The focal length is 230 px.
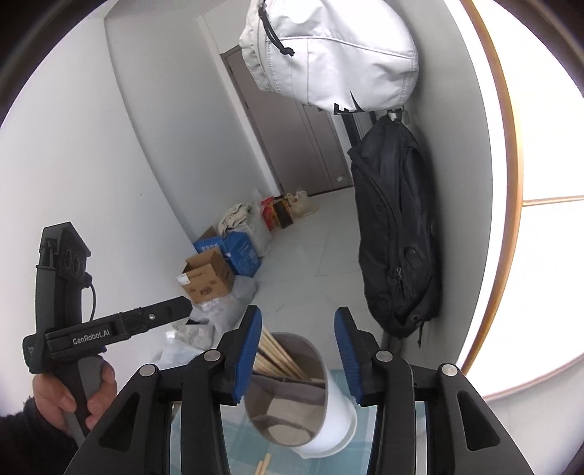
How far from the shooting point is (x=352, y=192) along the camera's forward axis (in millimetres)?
2152

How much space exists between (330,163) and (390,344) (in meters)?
1.990

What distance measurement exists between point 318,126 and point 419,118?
208.7 cm

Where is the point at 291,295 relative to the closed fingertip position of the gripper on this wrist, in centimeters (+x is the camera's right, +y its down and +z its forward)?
(-3.8, 18.7, 109.1)

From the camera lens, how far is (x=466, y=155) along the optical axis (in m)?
0.147

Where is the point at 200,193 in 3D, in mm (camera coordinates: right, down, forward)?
(-727, -455, 1514)

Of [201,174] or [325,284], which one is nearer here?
[325,284]

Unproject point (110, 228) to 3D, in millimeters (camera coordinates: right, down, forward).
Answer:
(-954, -132, 844)

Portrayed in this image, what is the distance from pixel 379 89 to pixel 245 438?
544 mm

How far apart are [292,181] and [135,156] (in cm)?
178.3

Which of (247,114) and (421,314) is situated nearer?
(421,314)

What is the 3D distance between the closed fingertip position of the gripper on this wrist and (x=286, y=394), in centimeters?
14.0

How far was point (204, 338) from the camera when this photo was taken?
1076 millimetres

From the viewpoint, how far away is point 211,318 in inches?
43.21

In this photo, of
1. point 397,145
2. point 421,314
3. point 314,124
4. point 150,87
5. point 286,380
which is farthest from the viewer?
point 314,124

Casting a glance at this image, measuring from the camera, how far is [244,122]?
208.7cm

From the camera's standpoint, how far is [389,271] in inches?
13.63

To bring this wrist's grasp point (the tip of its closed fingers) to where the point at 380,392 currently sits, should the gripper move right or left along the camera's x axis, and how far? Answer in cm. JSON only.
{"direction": "right", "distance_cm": 2.7}

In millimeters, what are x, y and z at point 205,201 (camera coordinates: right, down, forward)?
(-698, -402, 1563)

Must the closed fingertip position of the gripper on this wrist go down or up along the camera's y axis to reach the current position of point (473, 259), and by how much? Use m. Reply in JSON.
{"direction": "up", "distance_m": 0.031}

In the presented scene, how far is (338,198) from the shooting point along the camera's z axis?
213.9cm

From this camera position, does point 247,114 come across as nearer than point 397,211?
No

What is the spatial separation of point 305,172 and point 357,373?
2.500 metres

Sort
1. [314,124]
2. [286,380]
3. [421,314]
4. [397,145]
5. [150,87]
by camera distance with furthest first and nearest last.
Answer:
1. [314,124]
2. [150,87]
3. [421,314]
4. [397,145]
5. [286,380]

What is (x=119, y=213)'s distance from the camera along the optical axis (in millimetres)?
892

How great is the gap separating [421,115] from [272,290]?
3.948 ft

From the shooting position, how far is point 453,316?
294mm
